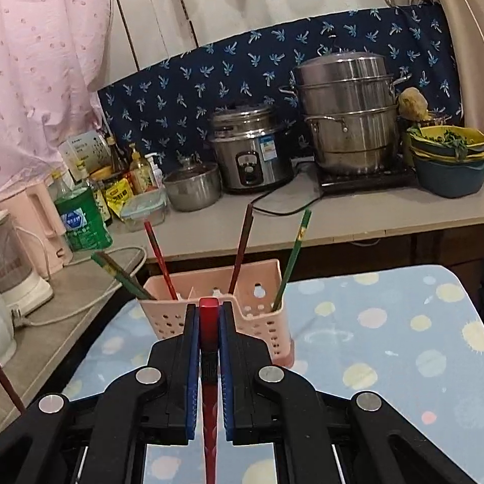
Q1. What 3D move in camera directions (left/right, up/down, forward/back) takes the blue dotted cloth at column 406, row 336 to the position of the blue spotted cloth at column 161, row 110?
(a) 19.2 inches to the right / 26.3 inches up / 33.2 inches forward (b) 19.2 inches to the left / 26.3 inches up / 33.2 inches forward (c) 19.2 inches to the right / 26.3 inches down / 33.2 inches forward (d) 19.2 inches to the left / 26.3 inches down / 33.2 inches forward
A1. (b) 19.2 inches to the left / 26.3 inches up / 33.2 inches forward

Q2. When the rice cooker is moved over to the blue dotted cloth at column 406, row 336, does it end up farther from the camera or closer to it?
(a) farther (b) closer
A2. (b) closer

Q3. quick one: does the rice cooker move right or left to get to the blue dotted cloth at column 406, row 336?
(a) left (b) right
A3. (b) right

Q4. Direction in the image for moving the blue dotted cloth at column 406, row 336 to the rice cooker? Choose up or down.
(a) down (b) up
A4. (b) up

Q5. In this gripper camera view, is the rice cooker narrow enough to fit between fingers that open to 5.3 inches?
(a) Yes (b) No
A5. (b) No

